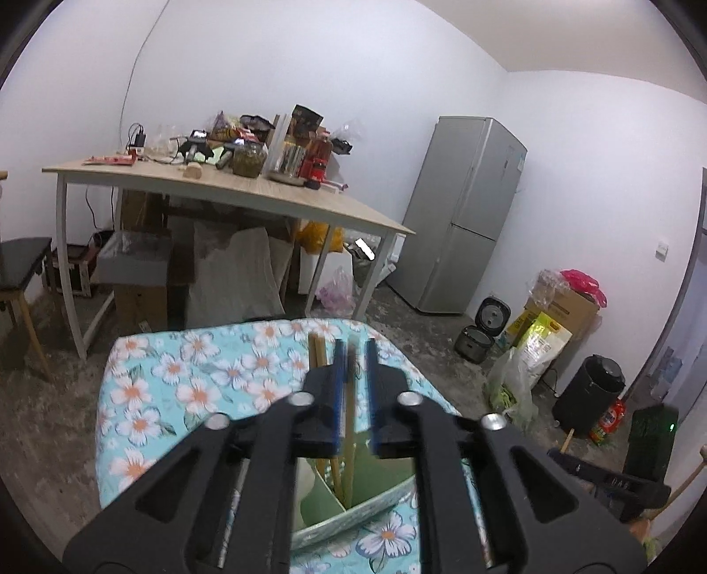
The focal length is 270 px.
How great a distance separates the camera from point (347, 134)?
63.64 inches

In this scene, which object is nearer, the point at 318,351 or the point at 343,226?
the point at 318,351

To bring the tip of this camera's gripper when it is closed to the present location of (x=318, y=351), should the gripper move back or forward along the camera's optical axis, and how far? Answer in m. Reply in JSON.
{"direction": "forward", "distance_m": 0.051}

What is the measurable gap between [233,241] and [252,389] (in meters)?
0.976

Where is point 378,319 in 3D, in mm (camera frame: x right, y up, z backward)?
(156, -258, -1837)

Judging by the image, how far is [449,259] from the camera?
1.973 m

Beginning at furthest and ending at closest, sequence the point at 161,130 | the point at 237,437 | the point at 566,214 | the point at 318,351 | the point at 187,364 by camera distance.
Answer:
the point at 566,214 > the point at 161,130 > the point at 187,364 > the point at 318,351 > the point at 237,437

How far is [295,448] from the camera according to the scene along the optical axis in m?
0.064

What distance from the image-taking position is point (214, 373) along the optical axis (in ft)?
1.192

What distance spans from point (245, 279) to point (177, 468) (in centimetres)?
129.7

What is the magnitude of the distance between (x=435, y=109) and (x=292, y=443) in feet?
8.597

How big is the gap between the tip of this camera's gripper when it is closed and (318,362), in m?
0.061

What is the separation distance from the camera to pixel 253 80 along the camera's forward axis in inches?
55.62

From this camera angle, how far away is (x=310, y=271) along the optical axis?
1643 mm

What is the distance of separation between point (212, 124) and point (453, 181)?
1714 mm

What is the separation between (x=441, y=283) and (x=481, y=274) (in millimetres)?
495

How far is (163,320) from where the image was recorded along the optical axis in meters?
0.860

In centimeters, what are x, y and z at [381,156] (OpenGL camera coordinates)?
(21.4, 102.9, -207.1)

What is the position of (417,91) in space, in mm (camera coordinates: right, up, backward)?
(536, 1637, -1878)

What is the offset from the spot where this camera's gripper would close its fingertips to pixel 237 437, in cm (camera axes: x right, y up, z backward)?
(-3.4, -1.1, 6.6)

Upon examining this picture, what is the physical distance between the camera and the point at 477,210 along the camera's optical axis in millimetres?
1861

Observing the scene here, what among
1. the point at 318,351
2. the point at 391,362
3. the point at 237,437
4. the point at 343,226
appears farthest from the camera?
the point at 343,226

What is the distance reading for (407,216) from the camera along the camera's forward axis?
2344 millimetres

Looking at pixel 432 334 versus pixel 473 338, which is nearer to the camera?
pixel 473 338

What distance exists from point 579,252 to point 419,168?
1.547m

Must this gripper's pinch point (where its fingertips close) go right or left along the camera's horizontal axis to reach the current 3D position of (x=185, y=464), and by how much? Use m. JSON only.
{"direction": "left", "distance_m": 0.045}

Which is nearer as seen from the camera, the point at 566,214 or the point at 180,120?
the point at 180,120
